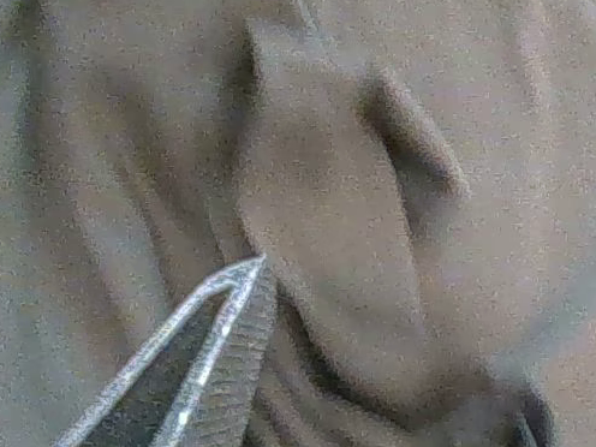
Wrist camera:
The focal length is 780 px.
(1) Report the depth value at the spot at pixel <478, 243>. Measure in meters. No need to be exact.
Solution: 0.22
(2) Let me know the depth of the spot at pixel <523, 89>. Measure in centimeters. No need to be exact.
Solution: 23
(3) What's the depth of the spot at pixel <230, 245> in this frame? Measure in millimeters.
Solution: 210
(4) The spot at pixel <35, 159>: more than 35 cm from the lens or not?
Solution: no
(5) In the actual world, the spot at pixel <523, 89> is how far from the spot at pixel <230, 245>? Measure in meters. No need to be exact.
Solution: 0.10
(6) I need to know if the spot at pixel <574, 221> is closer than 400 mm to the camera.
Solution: yes
